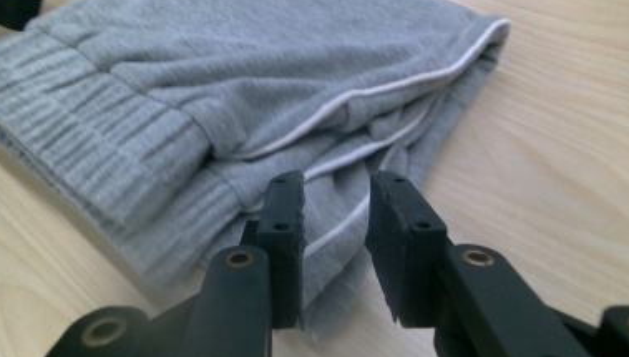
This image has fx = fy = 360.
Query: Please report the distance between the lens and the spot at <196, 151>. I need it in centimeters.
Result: About 11.8 cm
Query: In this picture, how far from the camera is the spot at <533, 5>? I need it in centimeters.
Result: About 21.9 cm
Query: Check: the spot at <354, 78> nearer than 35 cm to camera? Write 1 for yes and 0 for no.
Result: 1
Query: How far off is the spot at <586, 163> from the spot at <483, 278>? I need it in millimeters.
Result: About 132 mm
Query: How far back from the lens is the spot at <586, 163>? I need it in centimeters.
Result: About 16.0 cm
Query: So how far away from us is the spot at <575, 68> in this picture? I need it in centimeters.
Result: About 19.0 cm
